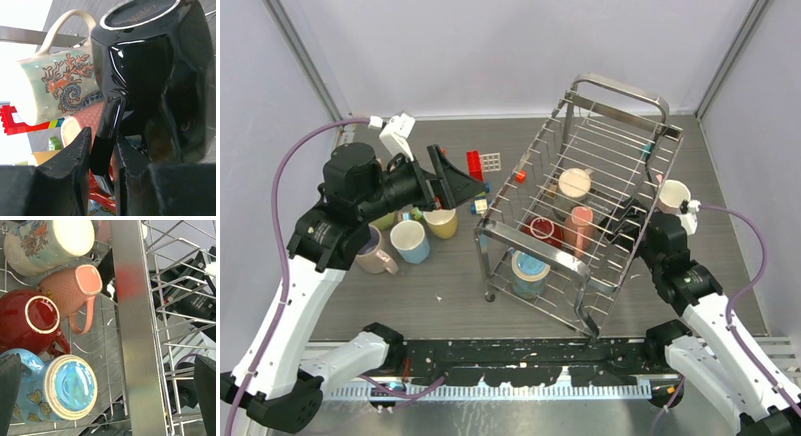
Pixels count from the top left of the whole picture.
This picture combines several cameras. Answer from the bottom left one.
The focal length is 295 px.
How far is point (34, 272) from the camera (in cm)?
48.8
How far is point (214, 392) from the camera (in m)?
0.119
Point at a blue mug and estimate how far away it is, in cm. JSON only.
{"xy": [58, 387], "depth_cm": 36.0}
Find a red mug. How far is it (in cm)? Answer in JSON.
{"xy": [26, 321], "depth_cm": 39.7}
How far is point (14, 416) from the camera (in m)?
0.431
